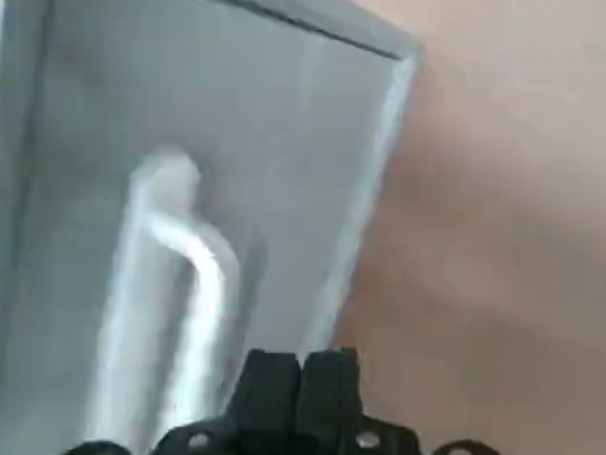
I'm wondering how far the point at x=490, y=275 is from the point at x=211, y=272. (in cm) Answer in JSON.
Answer:
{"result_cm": 27.6}
I'm wondering how far the point at x=289, y=82 is from the point at x=523, y=4. (in cm) Answer in JSON.
Answer:
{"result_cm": 20.9}
I'm wondering how far the point at x=191, y=231 is from the point at x=169, y=251. (in cm) Answer in JSON.
Answer:
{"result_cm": 1.1}
What's the distance from my viewpoint to the point at x=490, y=275? (in cm) Answer in JSON.
Answer:
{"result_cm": 39.5}
depth check: the point at x=169, y=251 beyond the point at x=523, y=4? Answer in JSON.
Answer:
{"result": false}
